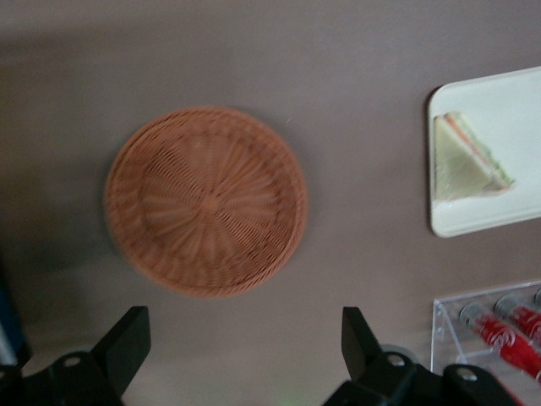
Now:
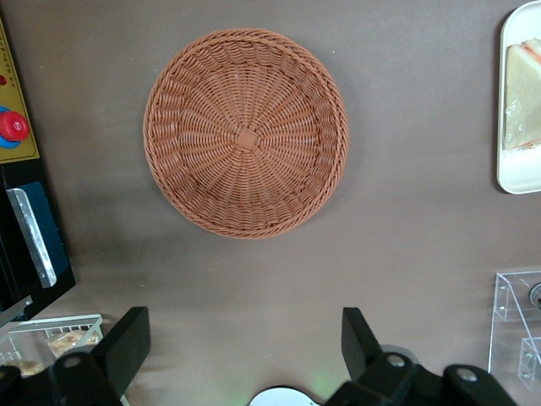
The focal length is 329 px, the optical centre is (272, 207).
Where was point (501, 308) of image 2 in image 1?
[439, 329]
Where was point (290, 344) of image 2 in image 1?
[259, 383]
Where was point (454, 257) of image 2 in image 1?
[399, 291]
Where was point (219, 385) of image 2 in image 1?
out of view
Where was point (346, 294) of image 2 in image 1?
[305, 333]
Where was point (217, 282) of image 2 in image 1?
[185, 335]
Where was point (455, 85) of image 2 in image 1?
[394, 148]
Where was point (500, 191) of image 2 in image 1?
[434, 234]
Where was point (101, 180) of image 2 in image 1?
[56, 247]
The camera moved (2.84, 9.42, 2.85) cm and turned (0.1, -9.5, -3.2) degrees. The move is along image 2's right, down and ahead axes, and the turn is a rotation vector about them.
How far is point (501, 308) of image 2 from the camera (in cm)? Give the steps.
In image 1: (439, 329)
Lens distortion: small
With the camera's turn undone = (439, 329) rotated by (-0.1, 9.5, 3.2) degrees = (507, 354)
Shift in y = 354 - 308 = 46 px
Pixels from centre = 354 - 207 = 147 px
Depth = (focal length * move down - pixels from centre * move ahead) / shift = (329 * 9.42 - 147 * 2.85) / 46 = (3099.18 - 418.95) / 46 = 2680.23 / 46 = 58.3 cm
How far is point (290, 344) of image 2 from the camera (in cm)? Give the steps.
In image 1: (259, 383)
Lens distortion: small
With the camera's turn undone = (259, 383) rotated by (-0.1, 9.5, 3.2) degrees = (304, 385)
Shift in y = 385 - 344 = 41 px
Pixels from centre = 385 - 207 = 178 px
Depth = (focal length * move down - pixels from centre * move ahead) / shift = (329 * 9.42 - 178 * 2.85) / 41 = (3099.18 - 507.3) / 41 = 2591.88 / 41 = 63.2 cm
